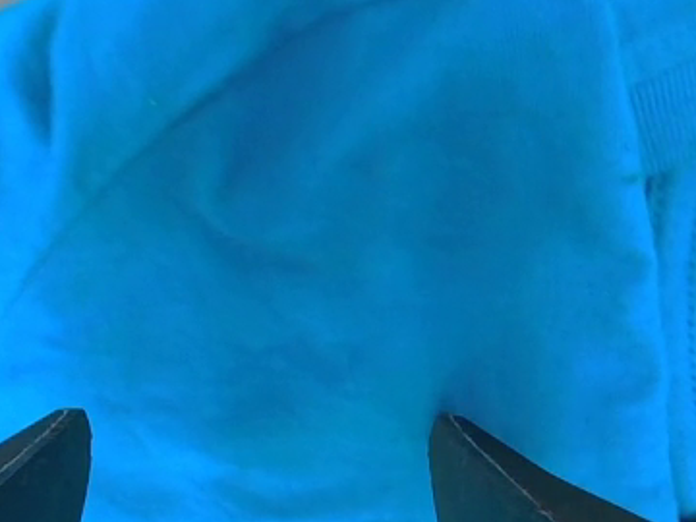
[INFO] pixel (437, 26) distance from viewpoint: 5.5 in
[INFO] pixel (101, 368) range from camera: 6.3 in
[INFO] straight-line distance pixel (265, 283) to pixel (501, 271): 1.8 in
[INFO] depth of pixel (517, 74): 5.5 in
[INFO] 3D distance between pixel (437, 26) and pixel (37, 296): 3.9 in
[INFO] distance camera to pixel (637, 466): 5.8 in
[INFO] pixel (37, 296) depth: 6.3 in
[INFO] line length pixel (637, 466) to pixel (101, 368): 4.4 in
